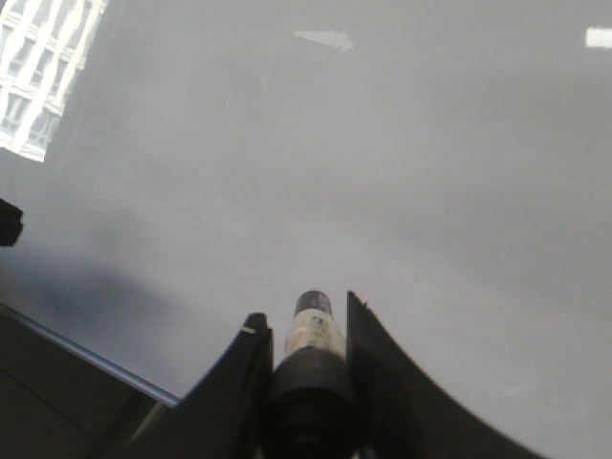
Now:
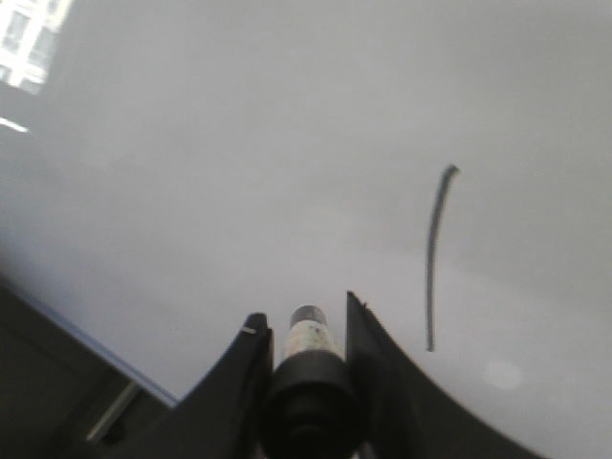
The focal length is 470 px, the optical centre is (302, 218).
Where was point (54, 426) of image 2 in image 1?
out of view
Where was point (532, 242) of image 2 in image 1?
[491, 180]
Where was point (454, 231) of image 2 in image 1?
[430, 184]
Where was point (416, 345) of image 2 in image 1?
[411, 292]
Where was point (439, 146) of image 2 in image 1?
[410, 115]
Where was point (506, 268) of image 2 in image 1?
[475, 206]
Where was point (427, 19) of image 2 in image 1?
[390, 18]
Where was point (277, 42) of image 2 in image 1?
[274, 53]
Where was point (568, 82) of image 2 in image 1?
[499, 49]
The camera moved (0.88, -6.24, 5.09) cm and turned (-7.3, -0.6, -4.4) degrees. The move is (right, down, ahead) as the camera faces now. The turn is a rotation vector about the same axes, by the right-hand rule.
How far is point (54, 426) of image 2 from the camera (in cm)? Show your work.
Match in image 1: out of view, so can't triangulate
Estimated depth ≈ 114.3 cm
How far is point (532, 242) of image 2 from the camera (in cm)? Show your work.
Match in image 1: (491, 180)
Lens distortion: small
With the camera's turn undone = (491, 180) rotated by (7.3, 0.6, 4.4) degrees = (505, 134)
Parallax in y = 134 − 242 = -108 px
Pixels from centre = 134 − 218 = -84 px
Depth = (focal length × move down − pixels from centre × move ahead) / parallax = (470 × (-6.24) − (-84) × 5.09) / (-108) = (-2932.8 − (-427.56)) / (-108) = -2505.24 / (-108) = 23.2 cm
